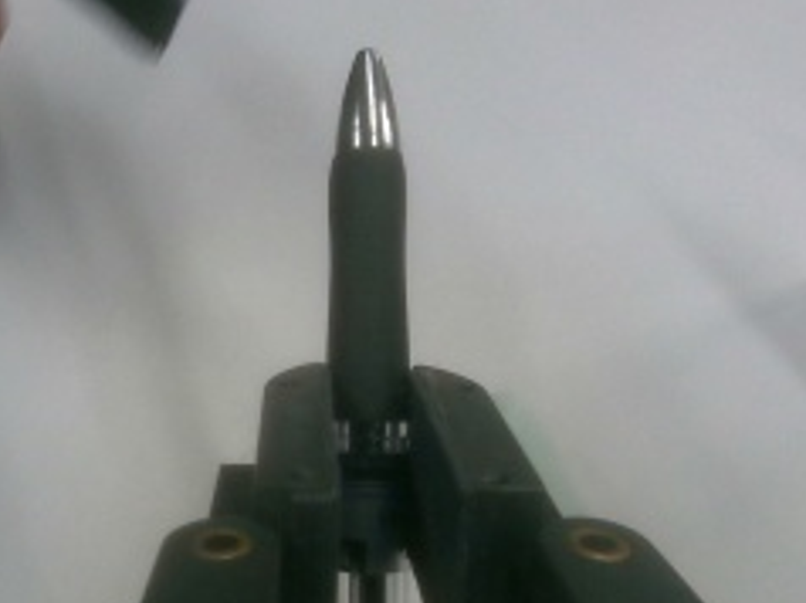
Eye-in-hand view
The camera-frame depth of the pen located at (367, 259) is 8.7 centimeters.
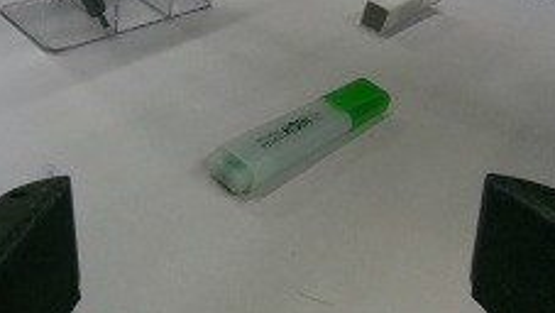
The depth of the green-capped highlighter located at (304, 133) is 25.2 centimeters.
